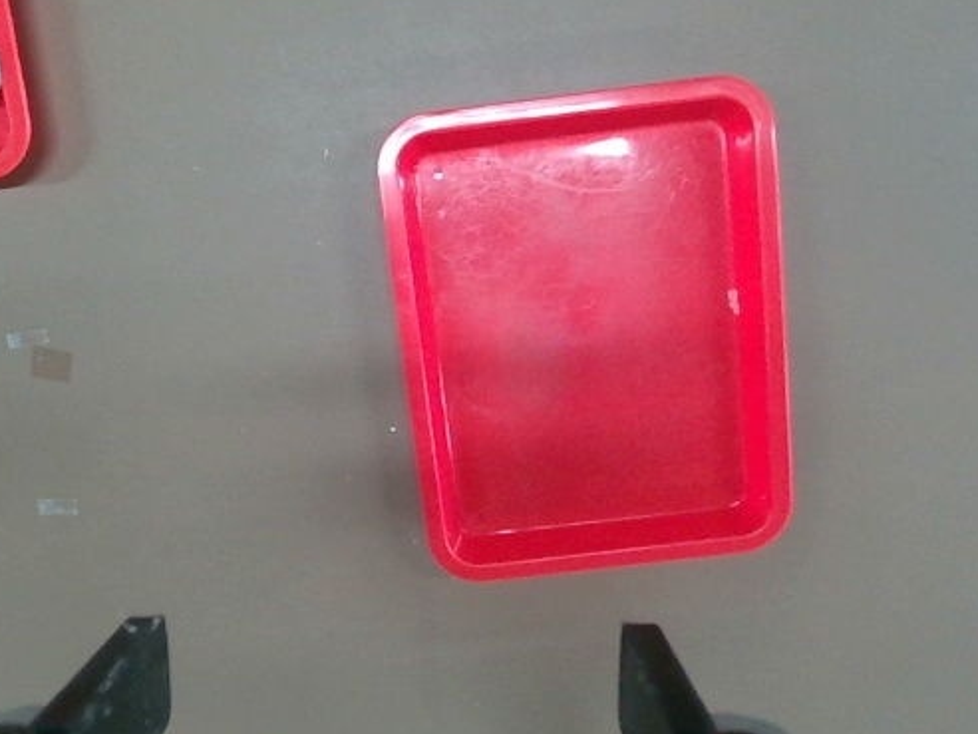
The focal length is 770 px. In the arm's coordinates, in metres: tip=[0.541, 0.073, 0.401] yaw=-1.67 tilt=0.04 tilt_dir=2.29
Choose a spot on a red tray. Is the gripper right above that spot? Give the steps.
Red tray: at (587, 257)
Spot straight below the gripper: (448, 359)
Error right in the image: about 0.098 m
Error up in the image: about 0.072 m
Image right, in the arm's axes = (cos(yaw), sin(yaw)) = (cos(-1.67), sin(-1.67)) = (-0.099, -0.995)
Image up, in the arm's axes = (-sin(yaw), cos(yaw)) = (0.995, -0.099)
Move = error right * image right + error up * image up = 0.098 * (-0.099, -0.995) + 0.072 * (0.995, -0.099) = (0.062, -0.105) m
Goal = tip + move = (0.541, 0.073) + (0.062, -0.105) = (0.603, -0.032) m
Length of the move = sqrt(0.062^2 + (-0.105)^2) = 0.122 m
Lined up (within 0.02 m)? 0.122 >= 0.02, so no
